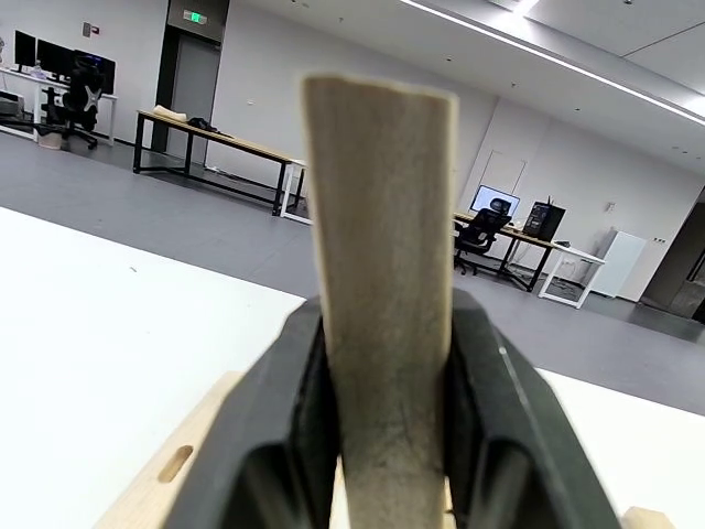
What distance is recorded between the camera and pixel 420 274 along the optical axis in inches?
2.38

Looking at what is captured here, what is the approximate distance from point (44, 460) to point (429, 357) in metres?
0.292

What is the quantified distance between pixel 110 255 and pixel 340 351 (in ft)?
1.823

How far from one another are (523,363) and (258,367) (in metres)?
0.048

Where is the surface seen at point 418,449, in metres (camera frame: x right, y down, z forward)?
(0.010, 0.034, 0.068)

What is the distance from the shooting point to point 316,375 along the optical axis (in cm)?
6.1

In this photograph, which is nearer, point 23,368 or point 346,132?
point 346,132

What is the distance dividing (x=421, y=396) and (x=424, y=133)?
48mm

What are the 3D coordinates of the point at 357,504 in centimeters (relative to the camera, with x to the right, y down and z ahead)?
(-0.3, 4.9, 7.3)

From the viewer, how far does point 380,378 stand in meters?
0.064

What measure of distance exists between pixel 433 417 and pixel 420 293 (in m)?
0.025

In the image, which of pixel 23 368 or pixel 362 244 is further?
pixel 23 368

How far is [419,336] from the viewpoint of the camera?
6.2cm

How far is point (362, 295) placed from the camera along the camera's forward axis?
2.41 inches

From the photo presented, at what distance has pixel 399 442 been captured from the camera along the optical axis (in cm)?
6.8

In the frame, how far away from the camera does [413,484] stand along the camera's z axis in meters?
0.071

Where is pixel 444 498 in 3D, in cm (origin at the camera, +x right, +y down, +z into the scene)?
(1.6, 4.7, 7.2)

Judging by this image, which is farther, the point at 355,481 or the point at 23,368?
the point at 23,368

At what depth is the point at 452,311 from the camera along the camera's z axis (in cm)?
7.1

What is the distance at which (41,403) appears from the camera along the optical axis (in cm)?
25.1

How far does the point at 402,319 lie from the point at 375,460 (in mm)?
32
